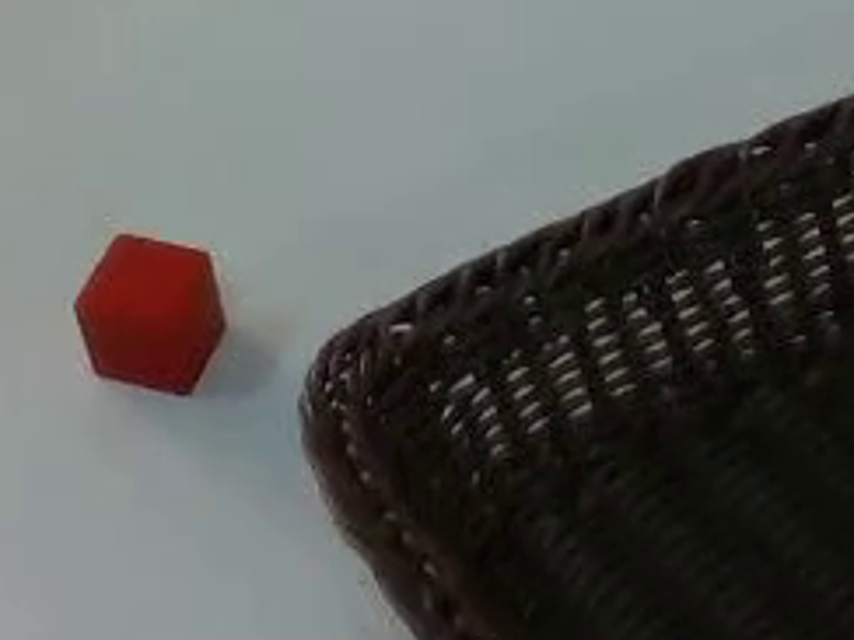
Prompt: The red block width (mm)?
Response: 39 millimetres

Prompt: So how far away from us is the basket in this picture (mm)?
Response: 547 millimetres

